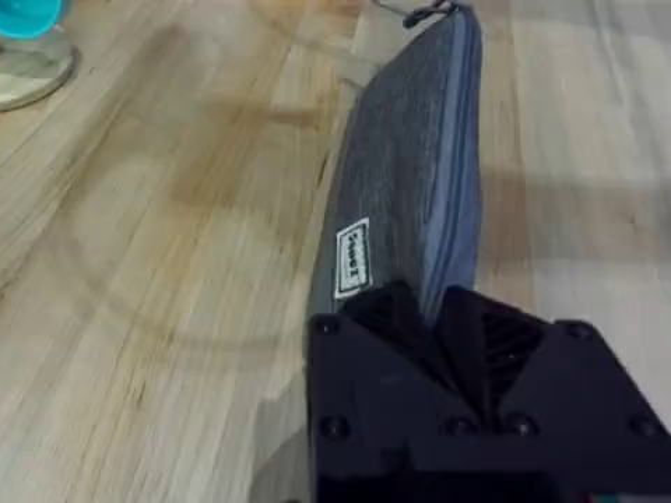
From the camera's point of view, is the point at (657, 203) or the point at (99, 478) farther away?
The point at (657, 203) is deeper.

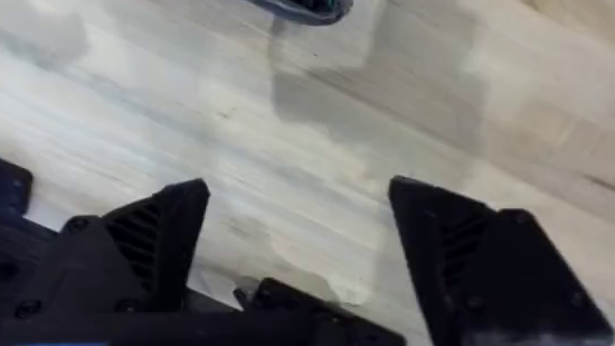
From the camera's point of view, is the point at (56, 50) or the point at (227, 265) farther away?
The point at (227, 265) is deeper.

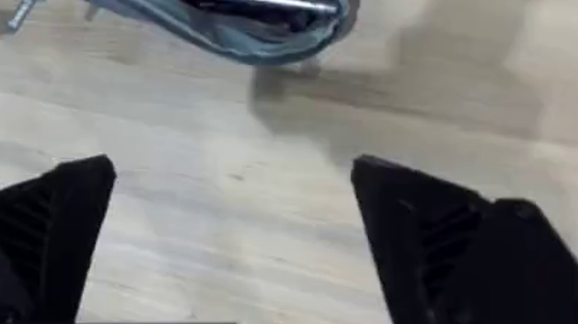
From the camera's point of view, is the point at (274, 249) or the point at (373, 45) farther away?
The point at (274, 249) is deeper.

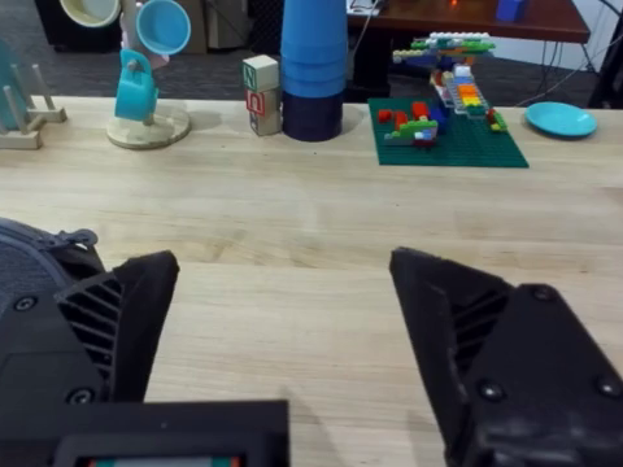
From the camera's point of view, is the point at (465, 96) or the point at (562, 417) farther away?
The point at (465, 96) is deeper.

